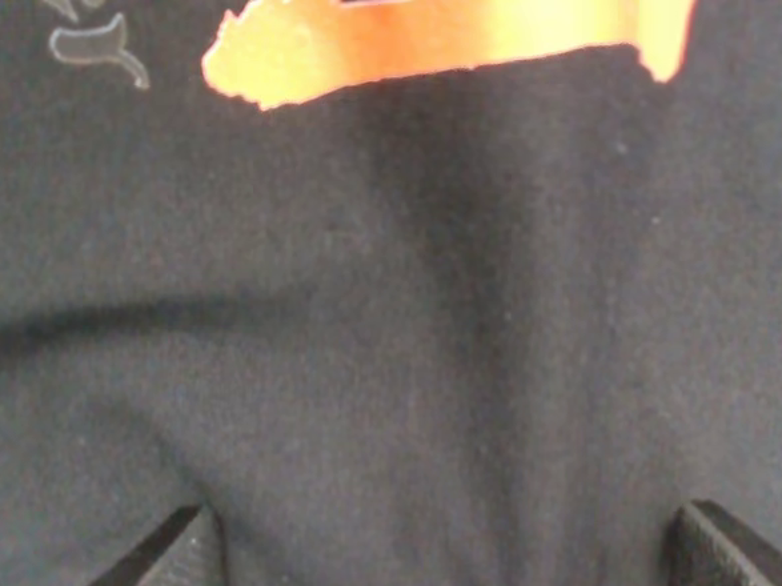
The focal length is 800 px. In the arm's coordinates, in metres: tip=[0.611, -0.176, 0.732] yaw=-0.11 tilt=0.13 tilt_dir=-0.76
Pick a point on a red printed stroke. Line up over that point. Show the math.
Red printed stroke: pixel (448, 41)
Spot straight below the gripper: (448, 528)
Gap right in the image ≈ 0.000 m
Gap up in the image ≈ 0.067 m
Image right, in the arm's axes = (cos(yaw), sin(yaw)) = (cos(-0.11), sin(-0.11)) = (0.994, -0.110)
Image up, in the arm's axes = (-sin(yaw), cos(yaw)) = (0.110, 0.994)
Move = gap right × image right + gap up × image up = 0.000 × (0.994, -0.110) + 0.067 × (0.110, 0.994) = (0.007, 0.067) m
Goal = tip + move = (0.611, -0.176) + (0.007, 0.067) = (0.618, -0.109) m
Length of the move = √(0.007² + 0.067²) = 0.067 m
Lined up before moving (within 0.02 m)? 0.067 ≥ 0.02, so no
